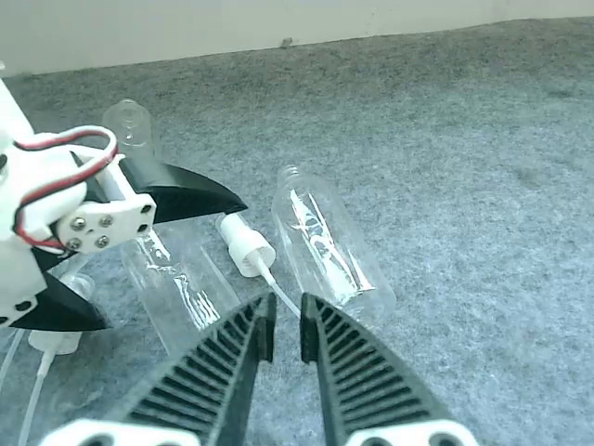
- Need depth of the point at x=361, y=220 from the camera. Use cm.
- 26.4 cm
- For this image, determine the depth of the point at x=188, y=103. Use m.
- 0.368 m
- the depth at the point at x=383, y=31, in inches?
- 16.4 in
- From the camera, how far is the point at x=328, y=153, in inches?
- 12.2 in
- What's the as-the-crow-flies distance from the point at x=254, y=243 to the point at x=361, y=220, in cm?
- 7.2 cm
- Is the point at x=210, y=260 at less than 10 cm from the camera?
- no
